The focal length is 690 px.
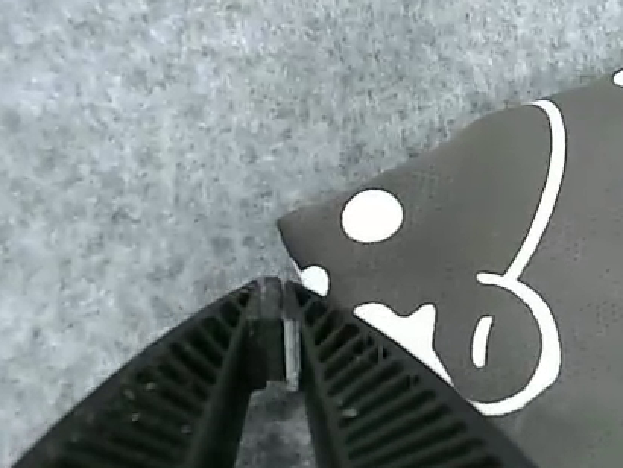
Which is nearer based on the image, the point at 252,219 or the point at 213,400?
the point at 213,400

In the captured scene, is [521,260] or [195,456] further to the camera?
[521,260]

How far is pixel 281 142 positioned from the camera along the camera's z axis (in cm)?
15.0

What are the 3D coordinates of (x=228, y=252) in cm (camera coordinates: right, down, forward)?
(-1.7, 0.4, 14.3)

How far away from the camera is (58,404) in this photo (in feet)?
0.423

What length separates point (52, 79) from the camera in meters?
0.138

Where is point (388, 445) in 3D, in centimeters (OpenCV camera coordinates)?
(1.0, 2.7, 9.2)

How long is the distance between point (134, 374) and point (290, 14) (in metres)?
0.091

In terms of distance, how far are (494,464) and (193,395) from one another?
0.139 ft

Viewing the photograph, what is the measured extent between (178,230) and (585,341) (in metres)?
0.085

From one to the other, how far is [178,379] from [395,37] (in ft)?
0.323

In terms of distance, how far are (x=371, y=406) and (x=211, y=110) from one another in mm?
76

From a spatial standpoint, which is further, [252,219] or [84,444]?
[252,219]

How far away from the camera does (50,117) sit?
137 millimetres

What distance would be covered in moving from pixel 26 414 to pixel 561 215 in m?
0.111

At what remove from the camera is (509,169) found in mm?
145

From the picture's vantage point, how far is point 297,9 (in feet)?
0.516

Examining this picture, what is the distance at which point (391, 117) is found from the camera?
15.8cm

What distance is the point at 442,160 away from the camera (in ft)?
0.470

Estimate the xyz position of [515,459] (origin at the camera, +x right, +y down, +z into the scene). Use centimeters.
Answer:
(2.5, 2.8, 8.9)

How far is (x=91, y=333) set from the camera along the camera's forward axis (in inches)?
5.20
